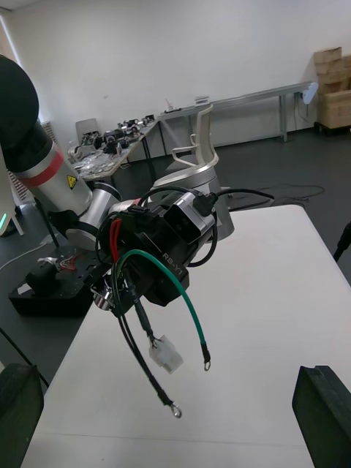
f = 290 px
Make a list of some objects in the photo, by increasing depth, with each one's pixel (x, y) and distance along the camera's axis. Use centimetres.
1. white office chair: [197, 172], 43.0 cm
2. black robot base: [67, 295], 190.1 cm
3. cardboard box: [324, 56], 390.3 cm
4. cardboard box: [338, 64], 392.1 cm
5. cardboard box: [334, 109], 398.5 cm
6. cardboard box: [331, 77], 400.3 cm
7. cardboard box: [324, 88], 410.5 cm
8. long gray table: [281, 93], 427.1 cm

